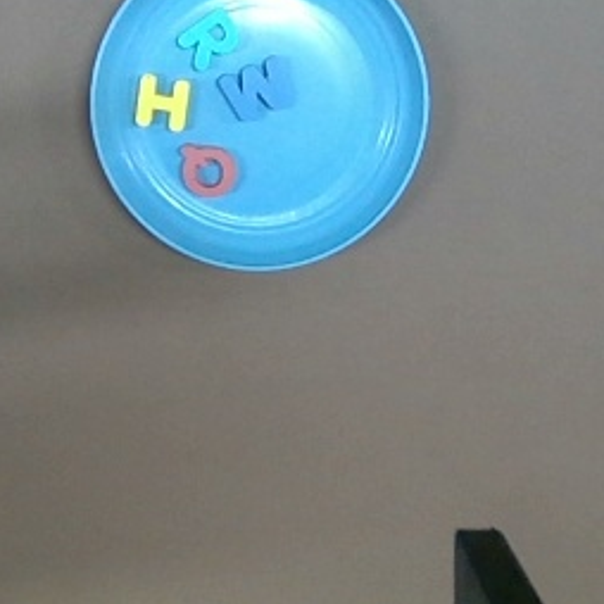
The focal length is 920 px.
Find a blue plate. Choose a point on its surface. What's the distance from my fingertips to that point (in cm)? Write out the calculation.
Where the fingertips would meet: pixel (187, 545), depth ≈ 16.4 cm
Blue plate: pixel (260, 74), depth ≈ 54.6 cm
Ahead = object depth − fingertip depth = 54.6 − 16.4 = 38.2 cm
Right of the fingertips ≈ 1.8 cm
Down from the fingertips ≈ -14.0 cm
Straight-line distance = √(ahead² + right² + down²) = √(38.2² + 1.8² + (-14.0)²) = 40.7 cm
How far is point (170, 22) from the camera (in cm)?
53.8
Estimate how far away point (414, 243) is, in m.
0.582
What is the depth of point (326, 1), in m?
0.535
